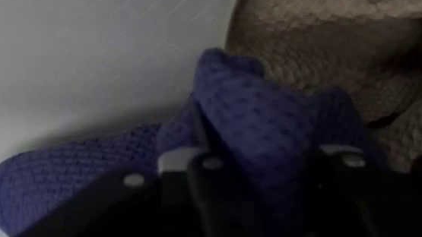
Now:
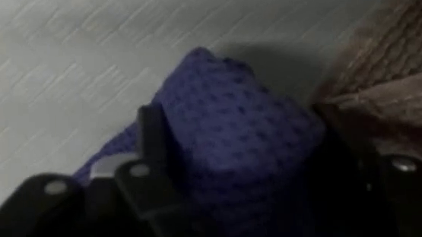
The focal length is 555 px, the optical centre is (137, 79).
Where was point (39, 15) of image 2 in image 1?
out of view
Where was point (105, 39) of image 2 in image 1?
out of view
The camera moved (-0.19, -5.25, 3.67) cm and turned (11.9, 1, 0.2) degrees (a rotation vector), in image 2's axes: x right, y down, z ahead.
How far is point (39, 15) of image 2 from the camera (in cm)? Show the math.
Match in image 1: out of view, so can't triangulate
Depth by eye ≈ 17.9 cm
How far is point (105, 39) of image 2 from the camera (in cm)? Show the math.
Match in image 1: out of view, so can't triangulate
Depth by eye ≈ 18.1 cm
